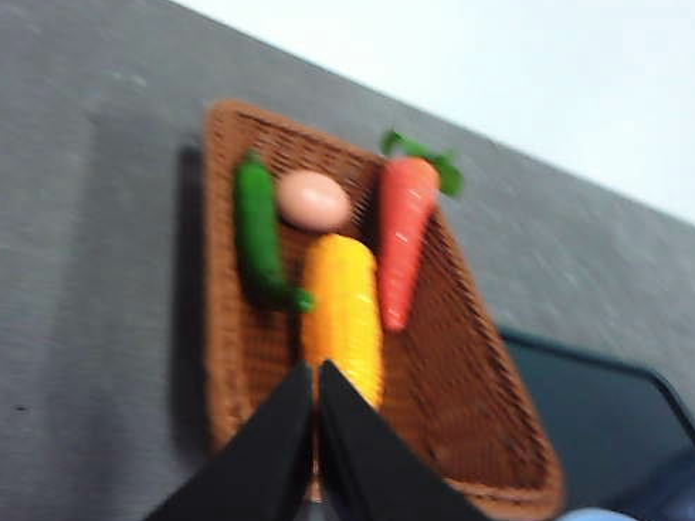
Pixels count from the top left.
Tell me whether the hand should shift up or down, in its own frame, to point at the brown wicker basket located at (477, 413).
Go down.
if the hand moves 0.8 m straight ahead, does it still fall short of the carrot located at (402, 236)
nope
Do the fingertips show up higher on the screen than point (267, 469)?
Yep.
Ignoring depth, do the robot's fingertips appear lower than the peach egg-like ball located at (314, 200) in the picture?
Yep.
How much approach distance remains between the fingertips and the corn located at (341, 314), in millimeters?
Estimated 215 mm.
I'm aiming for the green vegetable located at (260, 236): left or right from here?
Left, no doubt.
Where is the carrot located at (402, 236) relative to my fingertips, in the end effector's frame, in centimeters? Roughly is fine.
The fingertips will meet the carrot located at (402, 236) after a gripper-frame move of 6 cm right, 10 cm down and 33 cm forward.
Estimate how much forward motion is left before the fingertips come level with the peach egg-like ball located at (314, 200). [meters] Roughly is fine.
Still 0.33 m.
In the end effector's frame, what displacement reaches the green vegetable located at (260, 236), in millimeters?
Move 36 mm left, 80 mm down and 275 mm forward.
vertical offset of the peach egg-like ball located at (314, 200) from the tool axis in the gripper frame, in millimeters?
Go 75 mm down.
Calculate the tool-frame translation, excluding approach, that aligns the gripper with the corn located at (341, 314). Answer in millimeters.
The in-plane displacement from the gripper axis to the corn located at (341, 314) amounts to 13 mm right and 103 mm down.
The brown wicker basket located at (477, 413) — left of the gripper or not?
nope
